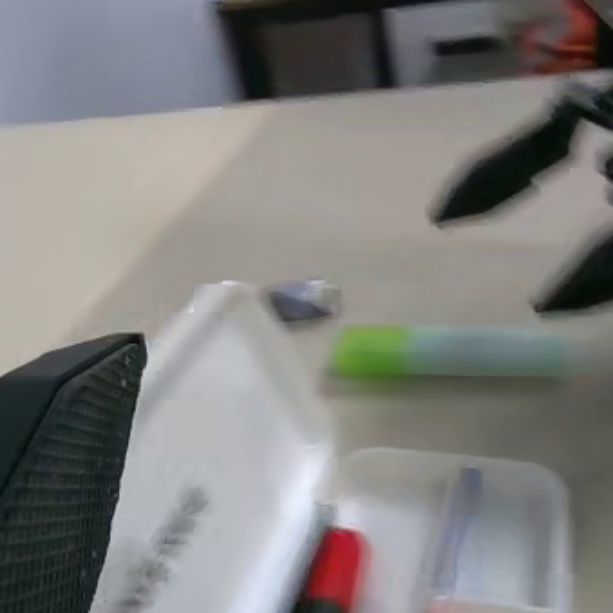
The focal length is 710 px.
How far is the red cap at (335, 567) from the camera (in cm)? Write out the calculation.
True span ≈ 1.6 cm
Edge pixels: (314, 562), (359, 574)
Apparent span = √((359 − 314)² + (574 − 562)²) = 47 px
Distance from the camera = focal length × true span ÷ apparent span = 710 × 1.6 ÷ 47 = 24.2 cm
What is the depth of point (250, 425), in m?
0.251
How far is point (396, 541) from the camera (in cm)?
25.5
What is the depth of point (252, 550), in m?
0.240
